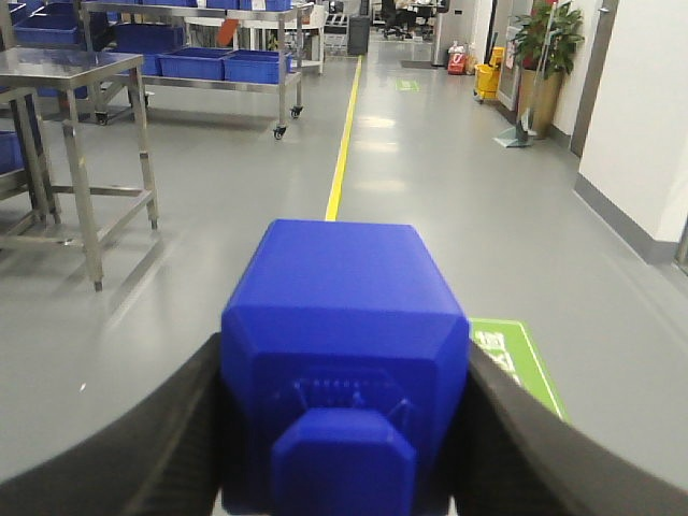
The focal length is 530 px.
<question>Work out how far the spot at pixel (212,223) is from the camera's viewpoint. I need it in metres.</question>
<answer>2.59 meters</answer>
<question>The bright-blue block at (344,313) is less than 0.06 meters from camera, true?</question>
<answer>no</answer>
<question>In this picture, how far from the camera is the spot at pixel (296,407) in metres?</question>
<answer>0.09 meters</answer>
